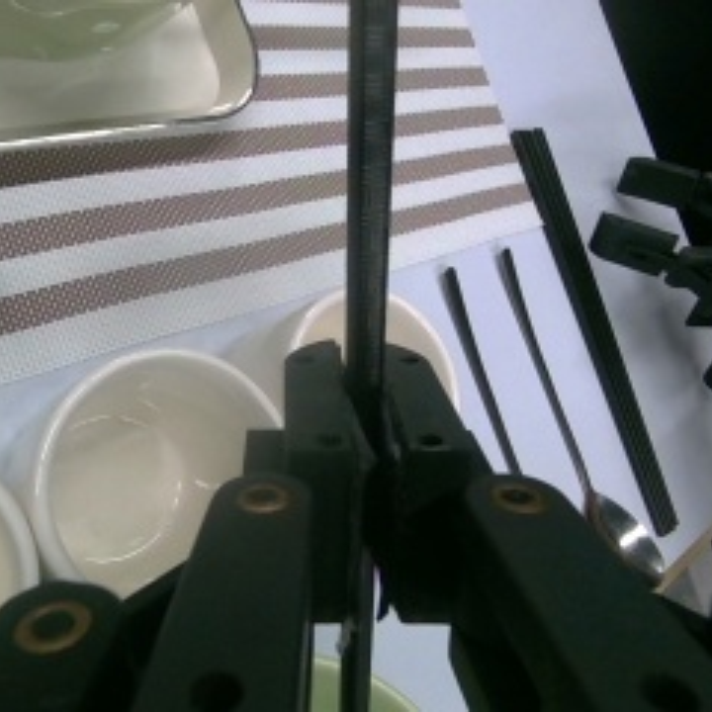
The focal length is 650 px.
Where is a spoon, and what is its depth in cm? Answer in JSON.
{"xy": [609, 511], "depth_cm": 32.5}
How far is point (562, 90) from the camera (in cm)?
39.4
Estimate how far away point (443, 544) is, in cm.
7.9
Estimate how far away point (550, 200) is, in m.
0.356
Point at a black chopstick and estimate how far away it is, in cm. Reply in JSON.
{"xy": [529, 140], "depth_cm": 35.7}
